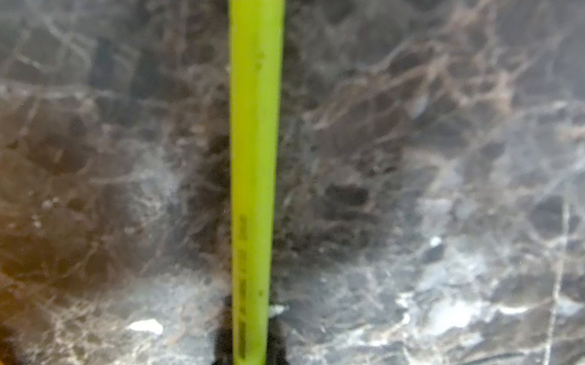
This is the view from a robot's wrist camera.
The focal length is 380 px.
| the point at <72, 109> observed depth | 5.9 centimeters |
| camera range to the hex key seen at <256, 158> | 6.3 centimeters |
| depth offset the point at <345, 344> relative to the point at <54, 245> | 2.2 centimeters |
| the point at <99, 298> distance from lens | 8.2 centimeters |
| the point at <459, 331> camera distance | 9.5 centimeters |
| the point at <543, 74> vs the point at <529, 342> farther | The point at <529, 342> |
